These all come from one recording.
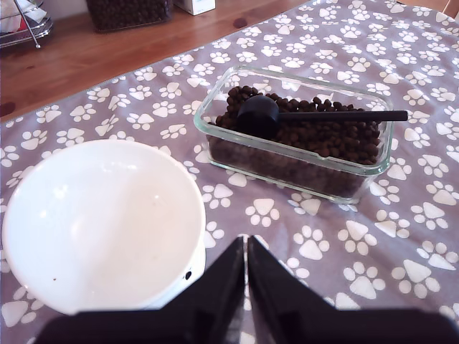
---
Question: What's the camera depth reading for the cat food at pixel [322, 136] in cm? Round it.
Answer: 34cm.

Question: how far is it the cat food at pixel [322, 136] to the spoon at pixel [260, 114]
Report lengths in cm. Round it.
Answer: 7cm.

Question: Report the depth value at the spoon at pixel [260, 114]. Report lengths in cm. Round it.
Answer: 32cm.

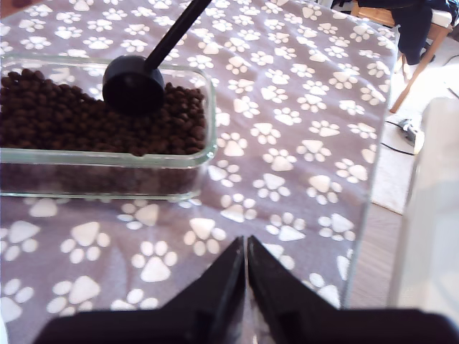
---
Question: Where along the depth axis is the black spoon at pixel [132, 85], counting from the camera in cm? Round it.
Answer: 25cm.

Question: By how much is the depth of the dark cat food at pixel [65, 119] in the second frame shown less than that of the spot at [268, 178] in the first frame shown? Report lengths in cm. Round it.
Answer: 6cm.

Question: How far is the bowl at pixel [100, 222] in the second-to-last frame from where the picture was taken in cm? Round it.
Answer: 24cm.

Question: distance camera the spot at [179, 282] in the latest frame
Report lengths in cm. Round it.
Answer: 23cm.

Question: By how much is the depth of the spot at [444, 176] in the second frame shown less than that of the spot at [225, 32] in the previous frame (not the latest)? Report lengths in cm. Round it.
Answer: 23cm.

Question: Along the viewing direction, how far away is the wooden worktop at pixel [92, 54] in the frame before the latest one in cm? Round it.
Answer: 51cm.

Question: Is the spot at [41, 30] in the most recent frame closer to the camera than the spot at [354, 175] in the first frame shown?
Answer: Nope.

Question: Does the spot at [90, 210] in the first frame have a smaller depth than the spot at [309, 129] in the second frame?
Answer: Yep.

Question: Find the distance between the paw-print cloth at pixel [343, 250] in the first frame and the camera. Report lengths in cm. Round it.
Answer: 29cm.

